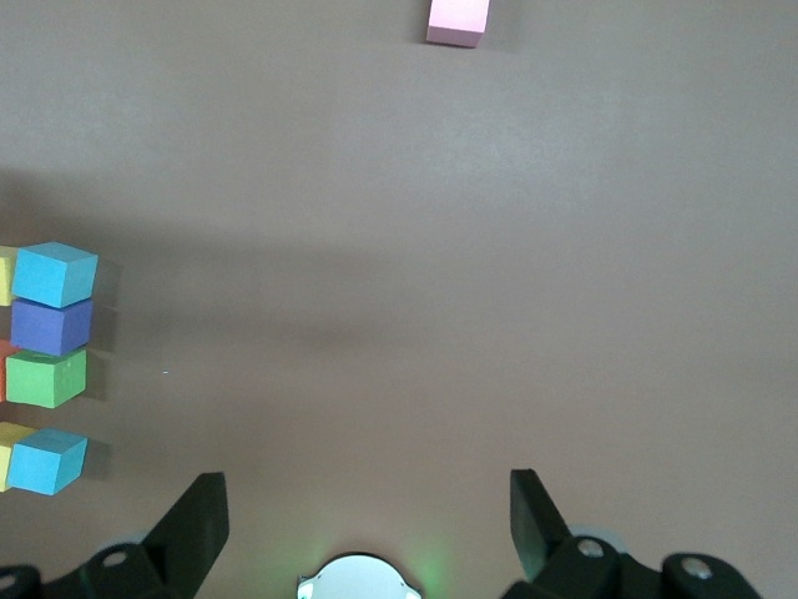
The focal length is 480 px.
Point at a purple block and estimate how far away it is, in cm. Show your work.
Pixel: (43, 330)
Endpoints: (52, 308), (52, 355)
Size in the image = 355 - 308 = 47 px
Actual size ≈ 5.9 cm
Depth = focal length · actual size / size in the image = 480 · 5.9 / 47 = 60.3 cm
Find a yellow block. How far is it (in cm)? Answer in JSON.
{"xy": [13, 433], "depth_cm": 65.5}
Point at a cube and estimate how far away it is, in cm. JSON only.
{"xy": [54, 275], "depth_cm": 56.7}
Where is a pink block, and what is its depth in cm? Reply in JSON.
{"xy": [458, 21], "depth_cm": 49.8}
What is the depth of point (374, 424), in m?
0.673
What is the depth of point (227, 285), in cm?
63.1
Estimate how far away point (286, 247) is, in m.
0.617
